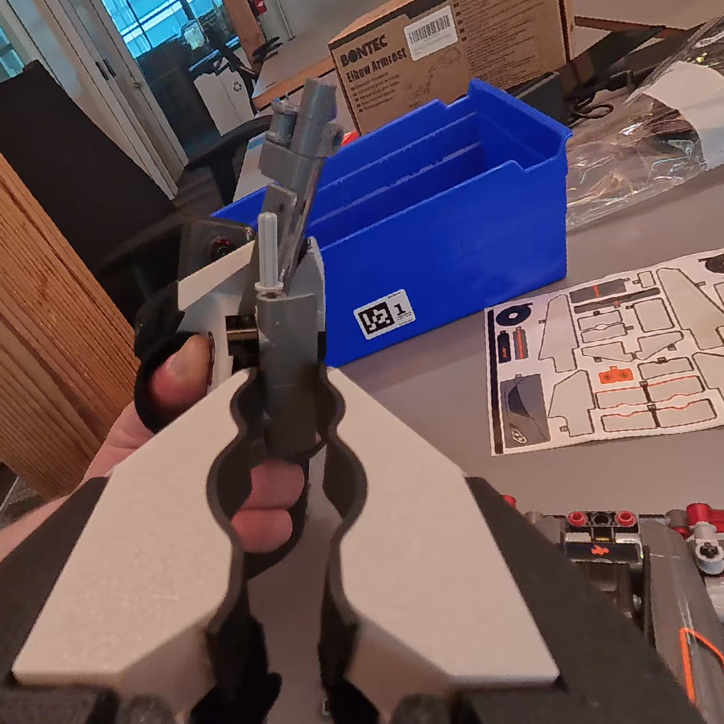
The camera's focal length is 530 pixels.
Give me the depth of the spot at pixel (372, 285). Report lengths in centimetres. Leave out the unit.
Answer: 39.5
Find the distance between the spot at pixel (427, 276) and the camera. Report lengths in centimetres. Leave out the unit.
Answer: 39.9
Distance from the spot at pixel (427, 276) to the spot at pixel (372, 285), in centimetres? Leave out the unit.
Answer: 4.0
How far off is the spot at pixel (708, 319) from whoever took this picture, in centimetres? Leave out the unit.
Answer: 34.2
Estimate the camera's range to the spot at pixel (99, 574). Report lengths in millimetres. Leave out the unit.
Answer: 68
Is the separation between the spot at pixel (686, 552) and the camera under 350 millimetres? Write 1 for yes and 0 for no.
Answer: 1
